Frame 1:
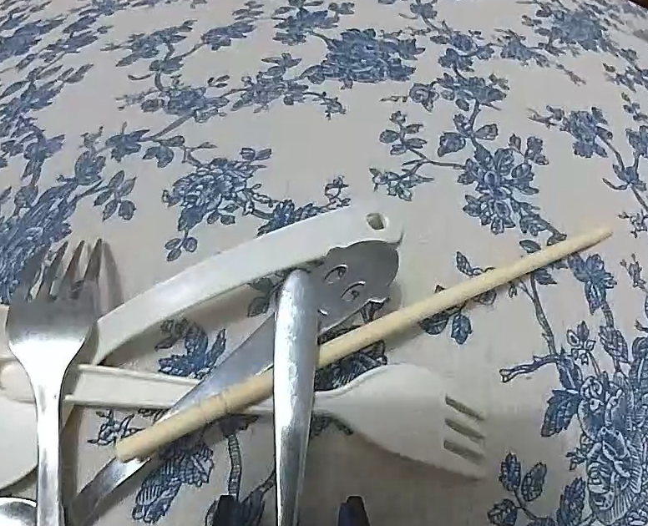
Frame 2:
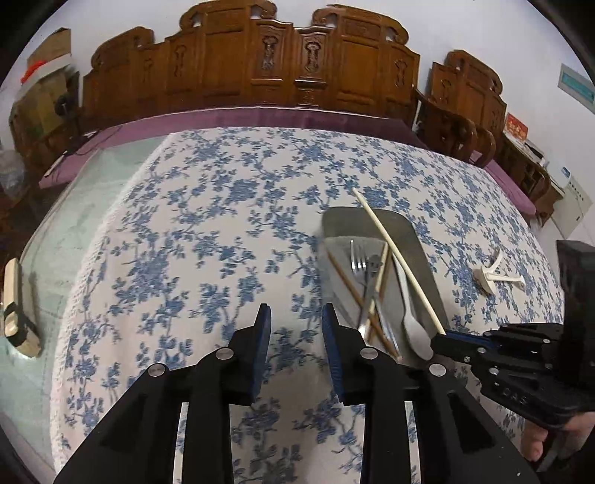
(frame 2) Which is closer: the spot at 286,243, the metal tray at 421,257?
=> The metal tray at 421,257
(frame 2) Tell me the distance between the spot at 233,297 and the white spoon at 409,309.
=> 20.8 cm
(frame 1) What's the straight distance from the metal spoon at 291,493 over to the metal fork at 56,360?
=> 7.5 cm
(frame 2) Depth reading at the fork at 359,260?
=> 29.0 cm
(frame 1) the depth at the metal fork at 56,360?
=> 12.7 cm
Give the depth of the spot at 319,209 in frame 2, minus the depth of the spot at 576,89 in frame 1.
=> 9.1 cm
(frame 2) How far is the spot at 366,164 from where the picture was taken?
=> 45.4 cm
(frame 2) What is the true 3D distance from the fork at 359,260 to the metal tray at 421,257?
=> 8.2 cm
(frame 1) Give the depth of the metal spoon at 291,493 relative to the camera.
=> 11.0 cm
